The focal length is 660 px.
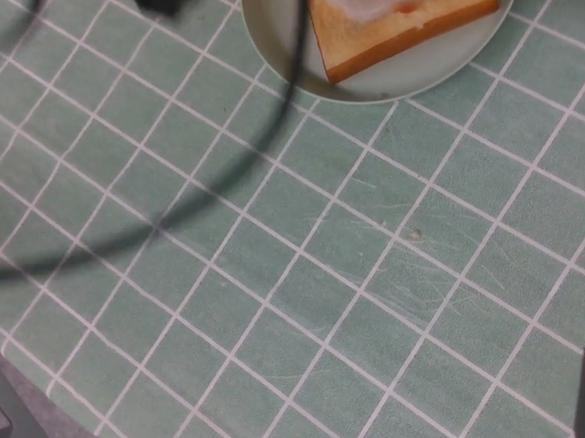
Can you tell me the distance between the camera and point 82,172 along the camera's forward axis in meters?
0.513

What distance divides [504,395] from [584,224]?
111mm

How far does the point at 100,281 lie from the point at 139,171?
0.083 meters

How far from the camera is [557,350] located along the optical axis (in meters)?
0.365

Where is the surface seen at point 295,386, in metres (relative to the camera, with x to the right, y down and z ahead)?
(0.002, 0.105, 0.415)

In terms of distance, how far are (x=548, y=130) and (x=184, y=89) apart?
10.24 inches

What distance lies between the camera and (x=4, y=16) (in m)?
0.582

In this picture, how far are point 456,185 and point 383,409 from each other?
0.145 m

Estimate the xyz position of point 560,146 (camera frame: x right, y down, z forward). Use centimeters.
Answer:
(16.3, -4.5, 39.3)

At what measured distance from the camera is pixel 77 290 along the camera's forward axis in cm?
48.8

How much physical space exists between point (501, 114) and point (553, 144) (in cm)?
3.8

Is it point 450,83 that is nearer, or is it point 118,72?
point 450,83

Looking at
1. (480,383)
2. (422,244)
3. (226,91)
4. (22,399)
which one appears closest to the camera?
(480,383)

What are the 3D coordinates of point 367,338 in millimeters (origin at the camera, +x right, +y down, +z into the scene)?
(46, 74, 405)

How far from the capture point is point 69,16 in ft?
1.832

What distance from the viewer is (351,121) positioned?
1.464 ft

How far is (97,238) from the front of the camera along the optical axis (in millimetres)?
494

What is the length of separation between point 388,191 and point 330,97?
0.075 m

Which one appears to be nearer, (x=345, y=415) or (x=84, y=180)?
(x=345, y=415)

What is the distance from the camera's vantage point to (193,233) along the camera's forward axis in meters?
0.467

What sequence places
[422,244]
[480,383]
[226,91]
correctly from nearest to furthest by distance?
[480,383] → [422,244] → [226,91]

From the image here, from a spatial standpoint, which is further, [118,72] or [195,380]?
[118,72]

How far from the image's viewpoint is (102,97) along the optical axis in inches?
20.66
